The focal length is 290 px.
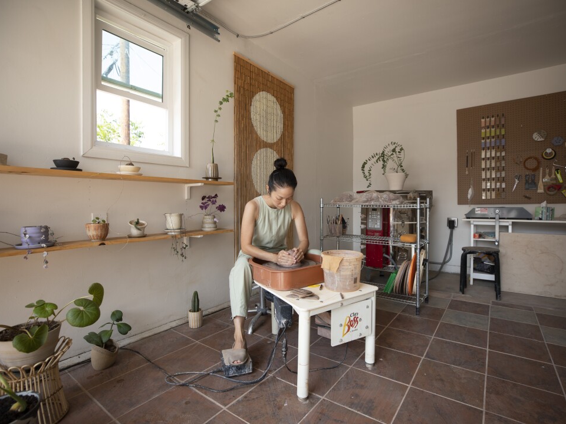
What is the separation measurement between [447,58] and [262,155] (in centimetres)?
249

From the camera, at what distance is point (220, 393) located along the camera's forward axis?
157 cm

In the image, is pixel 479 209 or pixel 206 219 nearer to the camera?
pixel 206 219

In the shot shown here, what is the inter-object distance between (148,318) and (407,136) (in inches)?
168

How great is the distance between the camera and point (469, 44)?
300 cm

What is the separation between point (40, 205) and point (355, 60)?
132 inches

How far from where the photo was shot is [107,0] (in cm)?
196

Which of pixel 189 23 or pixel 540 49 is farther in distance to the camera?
pixel 540 49

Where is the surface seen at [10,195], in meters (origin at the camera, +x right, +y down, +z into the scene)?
(-1.51, -0.09, 1.67)

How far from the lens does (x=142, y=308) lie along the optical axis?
2227 mm

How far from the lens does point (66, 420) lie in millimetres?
1416

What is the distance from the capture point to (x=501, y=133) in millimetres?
3760

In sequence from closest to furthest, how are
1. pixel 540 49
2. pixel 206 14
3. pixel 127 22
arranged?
pixel 127 22
pixel 206 14
pixel 540 49

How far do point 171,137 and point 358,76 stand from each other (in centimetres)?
271

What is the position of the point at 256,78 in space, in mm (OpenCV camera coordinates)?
(-283, -1445, 3098)

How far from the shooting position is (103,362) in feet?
5.94

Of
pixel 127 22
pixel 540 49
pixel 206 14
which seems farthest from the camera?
pixel 540 49

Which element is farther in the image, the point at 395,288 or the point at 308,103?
the point at 308,103

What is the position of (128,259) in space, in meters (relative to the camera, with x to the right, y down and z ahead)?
(-1.12, 0.35, 2.15)

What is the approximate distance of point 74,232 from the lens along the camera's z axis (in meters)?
1.89

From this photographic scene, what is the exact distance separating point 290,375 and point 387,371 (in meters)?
0.59

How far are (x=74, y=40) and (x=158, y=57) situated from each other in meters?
0.68

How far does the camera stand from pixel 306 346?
141 cm
